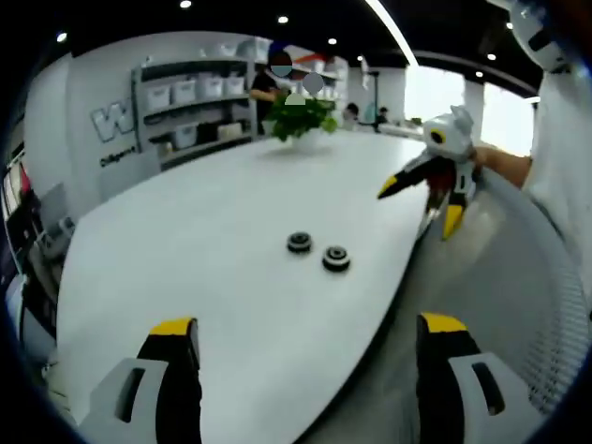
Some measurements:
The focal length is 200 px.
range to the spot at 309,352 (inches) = 7.1
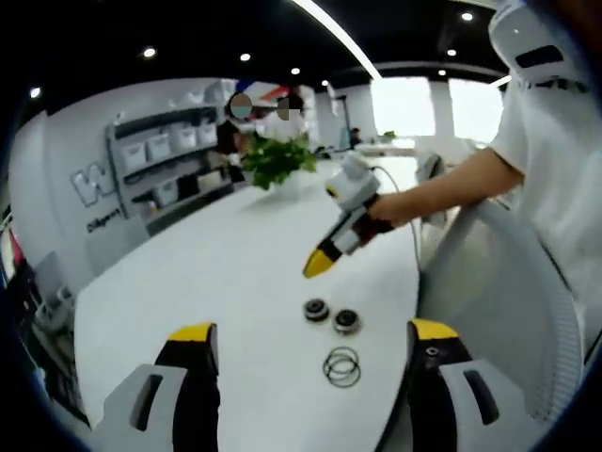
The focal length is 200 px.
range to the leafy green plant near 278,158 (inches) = 32.6
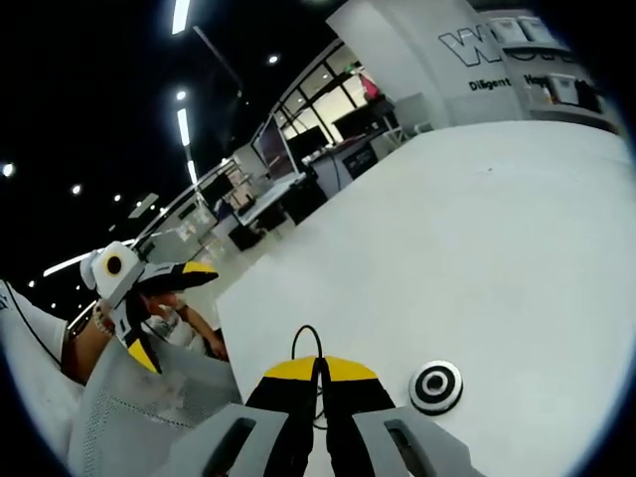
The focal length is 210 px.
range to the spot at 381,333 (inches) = 7.8
